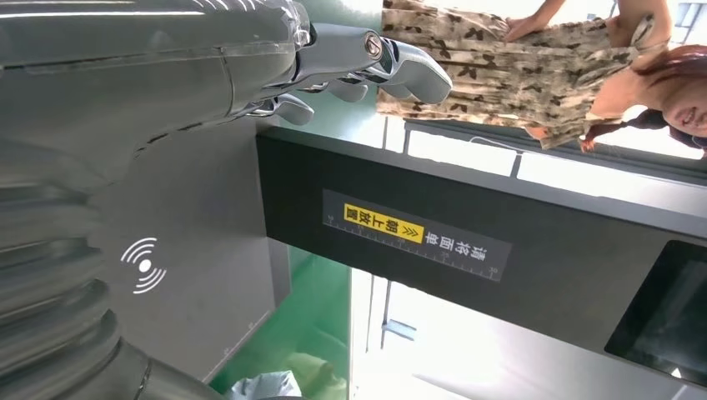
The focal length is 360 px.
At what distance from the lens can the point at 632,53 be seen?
26.96 inches
